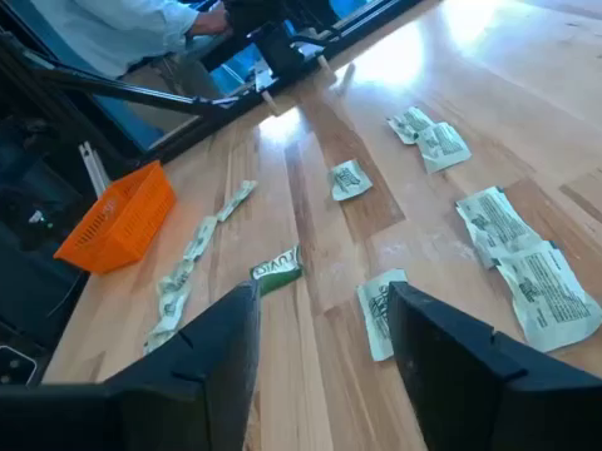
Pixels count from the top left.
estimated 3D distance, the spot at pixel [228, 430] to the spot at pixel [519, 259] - 21 centimeters.
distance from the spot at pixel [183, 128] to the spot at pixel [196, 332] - 75 centimeters.
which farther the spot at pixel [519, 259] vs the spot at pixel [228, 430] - The spot at pixel [519, 259].
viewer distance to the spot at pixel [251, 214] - 43 centimeters.
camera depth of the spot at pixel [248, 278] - 35 centimeters.
